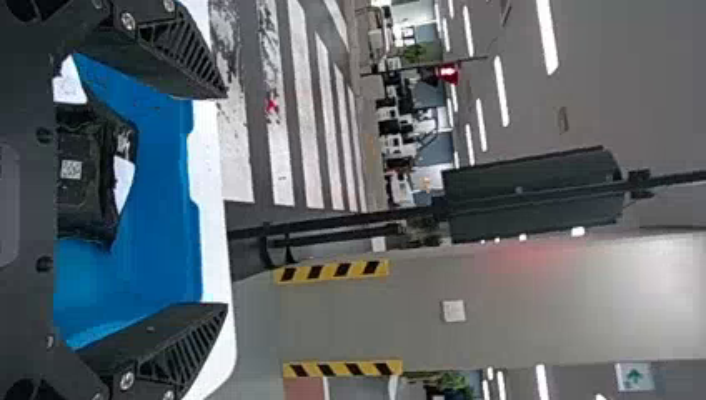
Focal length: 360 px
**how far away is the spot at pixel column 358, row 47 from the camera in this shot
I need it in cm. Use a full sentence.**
Looking through the camera, the spot at pixel column 358, row 47 is about 716.9 centimetres away.

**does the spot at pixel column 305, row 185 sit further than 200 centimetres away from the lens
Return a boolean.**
True

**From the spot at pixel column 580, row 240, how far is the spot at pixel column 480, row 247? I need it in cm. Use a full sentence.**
Measured point to point, the spot at pixel column 580, row 240 and the spot at pixel column 480, row 247 are 58.5 centimetres apart.

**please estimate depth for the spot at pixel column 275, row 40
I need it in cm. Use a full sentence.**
Relative to the camera, the spot at pixel column 275, row 40 sits at a depth of 301.2 centimetres.

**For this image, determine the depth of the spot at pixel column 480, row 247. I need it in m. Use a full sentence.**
The spot at pixel column 480, row 247 is at a depth of 2.313 metres.

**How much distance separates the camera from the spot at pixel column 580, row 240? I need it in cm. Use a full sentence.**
From the viewpoint of this photo, the spot at pixel column 580, row 240 is 218.4 centimetres away.

